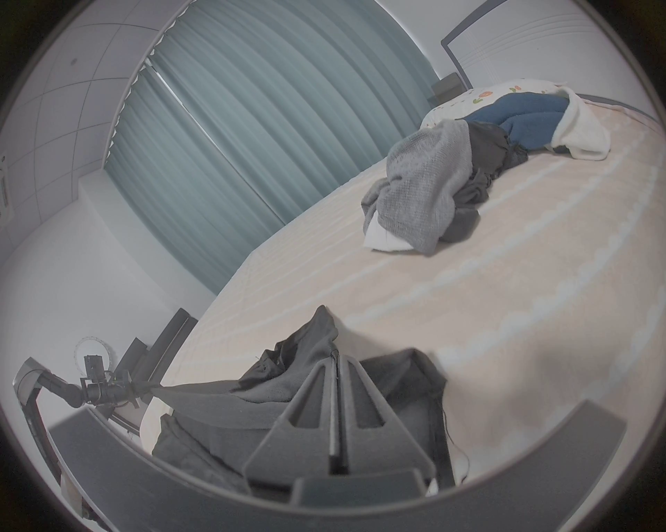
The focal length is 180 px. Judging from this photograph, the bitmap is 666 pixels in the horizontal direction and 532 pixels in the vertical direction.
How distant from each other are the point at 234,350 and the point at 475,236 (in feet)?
1.588

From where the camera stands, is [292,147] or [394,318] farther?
[292,147]

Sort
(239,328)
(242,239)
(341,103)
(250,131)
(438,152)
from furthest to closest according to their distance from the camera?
1. (242,239)
2. (250,131)
3. (341,103)
4. (239,328)
5. (438,152)

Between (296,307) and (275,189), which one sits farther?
(275,189)

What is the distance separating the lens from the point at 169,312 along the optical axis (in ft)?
5.433

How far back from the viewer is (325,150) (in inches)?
45.43

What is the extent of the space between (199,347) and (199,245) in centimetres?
167.1

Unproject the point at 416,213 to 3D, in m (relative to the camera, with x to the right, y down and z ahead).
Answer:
(0.091, -0.057, 0.180)

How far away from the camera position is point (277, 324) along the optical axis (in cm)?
31.5

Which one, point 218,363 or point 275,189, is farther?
point 275,189

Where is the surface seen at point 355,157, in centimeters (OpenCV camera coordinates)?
(16.7, -78.3, 116.8)

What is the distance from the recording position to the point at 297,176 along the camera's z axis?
1281mm

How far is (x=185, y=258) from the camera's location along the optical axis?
1.883 metres

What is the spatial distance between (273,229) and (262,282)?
109.7 centimetres

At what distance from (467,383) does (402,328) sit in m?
0.076

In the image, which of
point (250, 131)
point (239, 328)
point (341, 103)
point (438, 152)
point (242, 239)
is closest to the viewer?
point (438, 152)

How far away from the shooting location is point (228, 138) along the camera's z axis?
1.113 m

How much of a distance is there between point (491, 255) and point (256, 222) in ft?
5.531

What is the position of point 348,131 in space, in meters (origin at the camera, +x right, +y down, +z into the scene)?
(0.110, -0.941, 1.067)

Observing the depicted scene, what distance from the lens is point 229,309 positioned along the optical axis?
2.063 ft

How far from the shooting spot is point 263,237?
1630 millimetres

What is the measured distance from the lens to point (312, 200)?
1.387 meters

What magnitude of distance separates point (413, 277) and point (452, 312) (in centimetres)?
6.7
